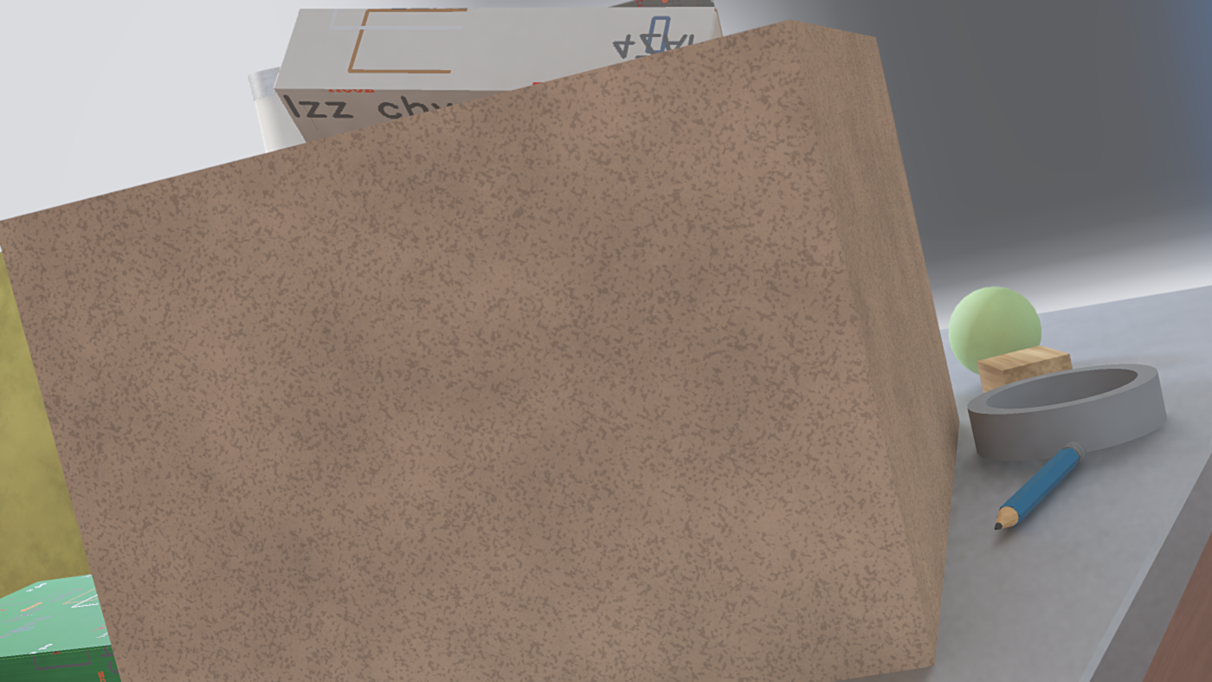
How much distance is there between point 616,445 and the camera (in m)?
0.58

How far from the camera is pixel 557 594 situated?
59.2 cm

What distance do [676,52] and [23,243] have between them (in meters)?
0.25

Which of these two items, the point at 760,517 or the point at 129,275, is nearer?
the point at 760,517

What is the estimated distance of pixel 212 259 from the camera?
0.60 meters

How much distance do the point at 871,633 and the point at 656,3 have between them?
0.58 meters

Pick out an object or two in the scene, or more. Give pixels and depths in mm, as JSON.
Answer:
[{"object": "pencil", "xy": [1040, 485], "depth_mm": 736}]

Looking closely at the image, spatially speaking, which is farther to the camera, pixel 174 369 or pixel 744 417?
pixel 174 369

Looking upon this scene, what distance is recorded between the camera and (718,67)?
55.0 cm

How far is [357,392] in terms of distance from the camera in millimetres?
596

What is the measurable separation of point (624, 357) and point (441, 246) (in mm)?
74

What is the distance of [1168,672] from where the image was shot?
87.84 inches

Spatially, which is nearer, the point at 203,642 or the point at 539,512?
the point at 539,512

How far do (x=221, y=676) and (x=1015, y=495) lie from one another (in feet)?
1.11

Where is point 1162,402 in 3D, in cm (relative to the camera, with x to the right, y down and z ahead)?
(27.5, 3.0, 83.1)

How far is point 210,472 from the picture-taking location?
0.61 m

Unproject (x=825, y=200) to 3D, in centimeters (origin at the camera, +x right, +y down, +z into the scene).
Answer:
(7.2, -4.6, 54.9)

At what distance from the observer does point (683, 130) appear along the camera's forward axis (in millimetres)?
556
